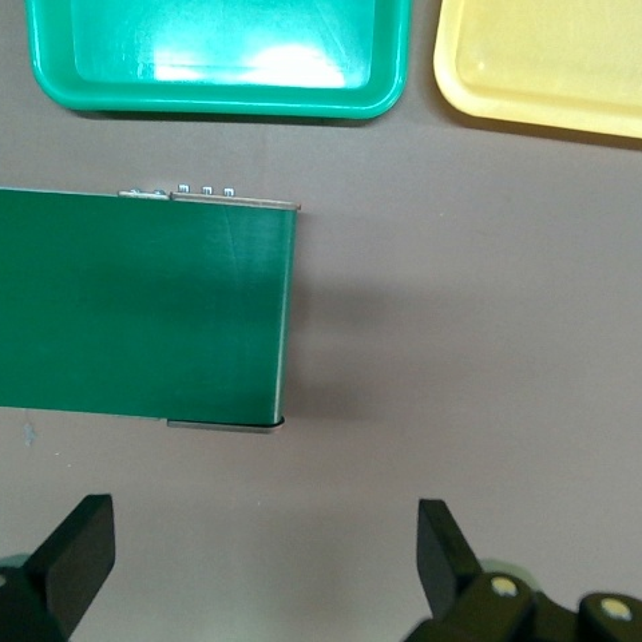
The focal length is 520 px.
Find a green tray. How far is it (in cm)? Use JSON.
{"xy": [254, 56], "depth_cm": 36.7}
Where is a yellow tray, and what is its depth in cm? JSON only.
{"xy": [626, 67], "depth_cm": 36.9}
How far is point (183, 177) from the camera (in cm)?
38.8
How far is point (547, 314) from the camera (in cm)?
41.8
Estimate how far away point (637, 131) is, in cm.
36.0
